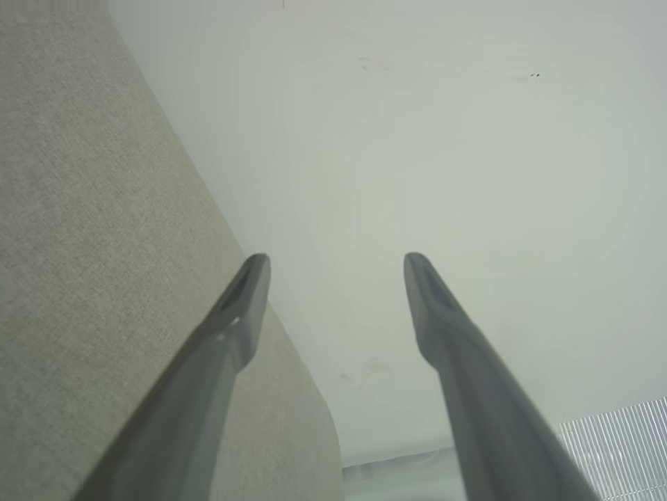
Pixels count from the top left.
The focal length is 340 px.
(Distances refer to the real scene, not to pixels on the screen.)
Input: What distance is there between point (453, 106) and point (362, 172)?
Output: 7.5 inches
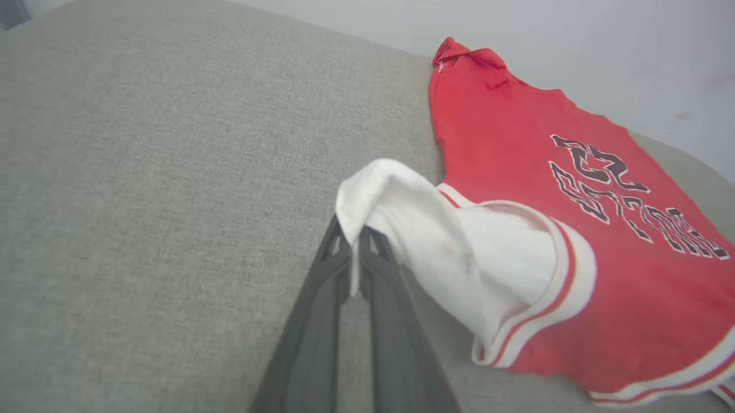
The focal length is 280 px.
Input: What distance is there between point (661, 72) and point (244, 163)?
Output: 32.7 inches
